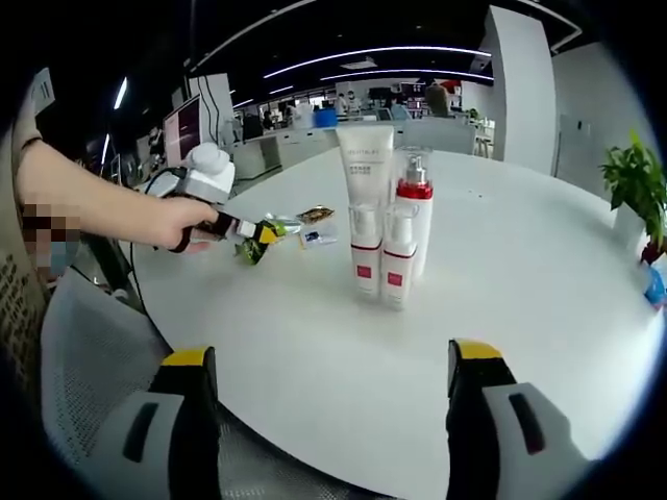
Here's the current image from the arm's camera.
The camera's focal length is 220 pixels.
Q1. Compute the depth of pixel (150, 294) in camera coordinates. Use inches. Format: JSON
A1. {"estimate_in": 12}

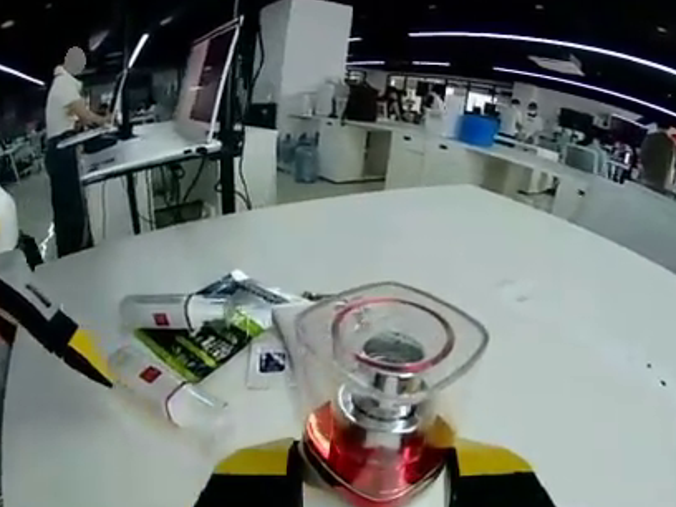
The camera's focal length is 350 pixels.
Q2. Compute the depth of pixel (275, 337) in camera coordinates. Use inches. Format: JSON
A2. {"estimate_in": 13}

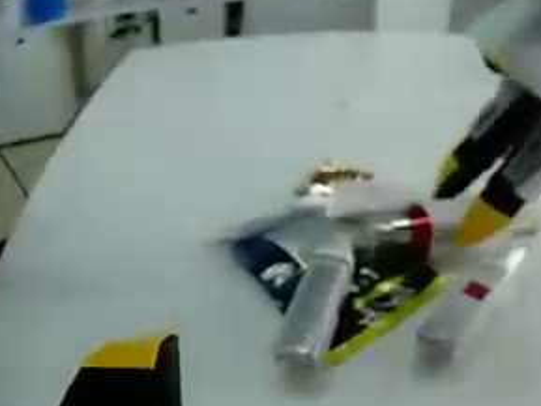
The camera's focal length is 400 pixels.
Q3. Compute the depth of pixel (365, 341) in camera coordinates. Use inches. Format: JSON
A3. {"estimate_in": 10}

